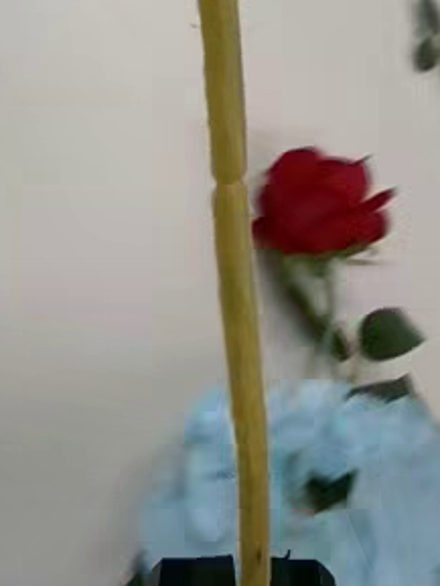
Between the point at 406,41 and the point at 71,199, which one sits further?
the point at 406,41

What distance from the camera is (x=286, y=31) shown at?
1.886 feet

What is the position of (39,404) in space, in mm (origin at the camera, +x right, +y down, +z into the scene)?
(-82, 50, 375)

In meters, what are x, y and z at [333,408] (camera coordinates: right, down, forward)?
(0.060, 0.060, 0.431)

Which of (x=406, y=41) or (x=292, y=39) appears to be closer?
(x=292, y=39)

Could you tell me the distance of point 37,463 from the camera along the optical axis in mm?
368

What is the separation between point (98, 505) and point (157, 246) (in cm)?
13.8

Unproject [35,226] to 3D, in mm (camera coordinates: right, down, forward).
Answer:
(-90, -34, 391)

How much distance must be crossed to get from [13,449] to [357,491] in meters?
0.15

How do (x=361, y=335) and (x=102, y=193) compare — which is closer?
(x=102, y=193)

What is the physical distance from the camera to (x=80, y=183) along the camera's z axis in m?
0.41

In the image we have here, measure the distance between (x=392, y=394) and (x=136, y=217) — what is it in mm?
183

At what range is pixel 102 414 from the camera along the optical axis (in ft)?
1.30

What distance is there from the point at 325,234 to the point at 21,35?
0.674 feet

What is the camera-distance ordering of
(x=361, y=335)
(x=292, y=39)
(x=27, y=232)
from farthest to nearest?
(x=292, y=39), (x=361, y=335), (x=27, y=232)

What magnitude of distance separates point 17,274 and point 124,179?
8.9 cm

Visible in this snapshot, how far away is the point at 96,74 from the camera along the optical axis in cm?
43.8

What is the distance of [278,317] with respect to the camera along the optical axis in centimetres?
49.9

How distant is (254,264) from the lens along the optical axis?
0.49 m

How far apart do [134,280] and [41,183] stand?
0.07m

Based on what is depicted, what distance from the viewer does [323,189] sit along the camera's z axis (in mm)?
468

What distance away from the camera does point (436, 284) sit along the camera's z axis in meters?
0.64

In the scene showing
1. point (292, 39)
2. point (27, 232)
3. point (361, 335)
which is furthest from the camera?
point (292, 39)
